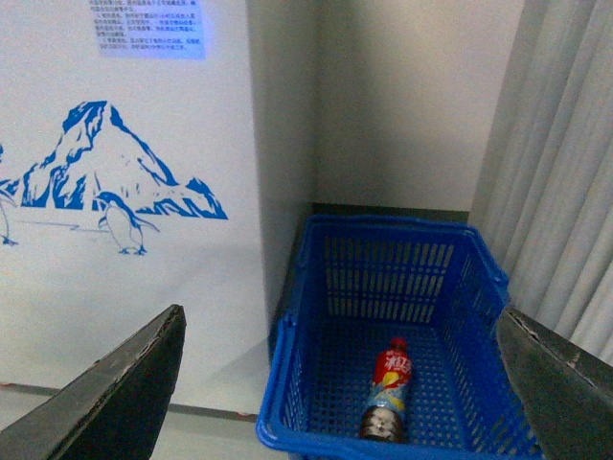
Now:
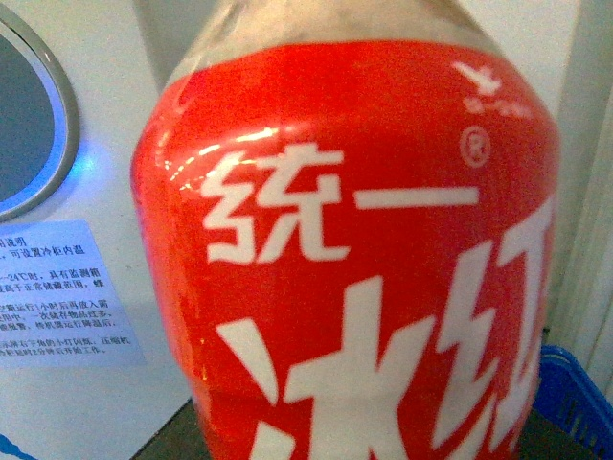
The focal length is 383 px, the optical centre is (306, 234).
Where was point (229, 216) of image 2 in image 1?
out of view
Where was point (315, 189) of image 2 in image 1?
out of view
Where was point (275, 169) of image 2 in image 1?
out of view
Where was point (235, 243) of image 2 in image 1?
out of view
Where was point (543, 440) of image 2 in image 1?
on the gripper
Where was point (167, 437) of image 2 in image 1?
on the gripper
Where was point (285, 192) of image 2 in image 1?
out of view
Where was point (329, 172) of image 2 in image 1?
out of view
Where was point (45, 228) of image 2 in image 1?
out of view
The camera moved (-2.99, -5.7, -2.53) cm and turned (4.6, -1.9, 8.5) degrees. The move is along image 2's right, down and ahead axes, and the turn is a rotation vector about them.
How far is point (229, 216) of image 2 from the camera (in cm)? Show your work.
In image 1: out of view, so can't triangulate
Estimated depth ≈ 7.3 cm
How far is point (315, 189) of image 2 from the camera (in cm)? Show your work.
In image 1: out of view, so can't triangulate
Estimated depth ≈ 6.7 cm
